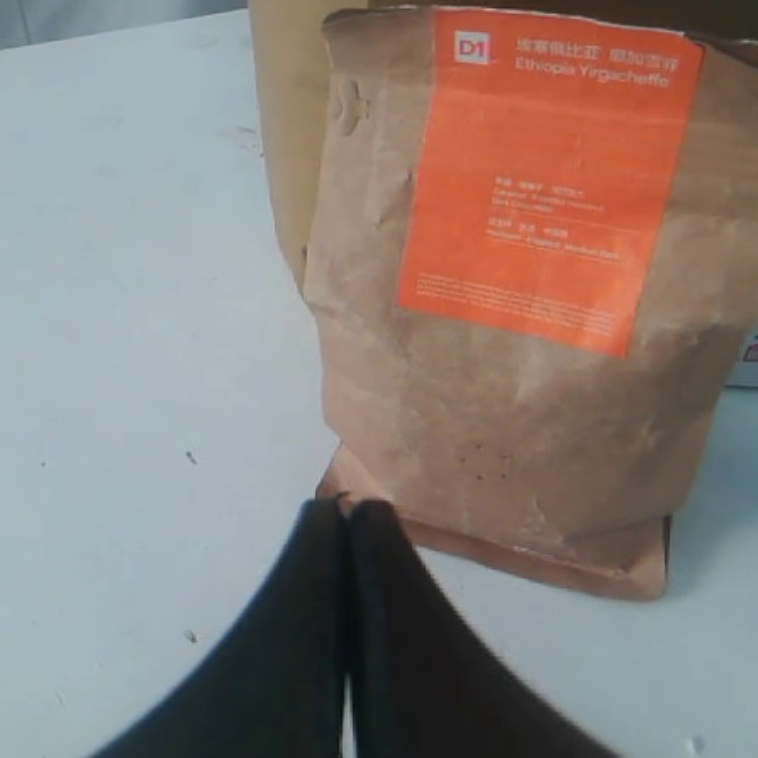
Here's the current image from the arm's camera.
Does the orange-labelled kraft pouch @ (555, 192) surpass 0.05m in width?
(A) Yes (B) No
(A)
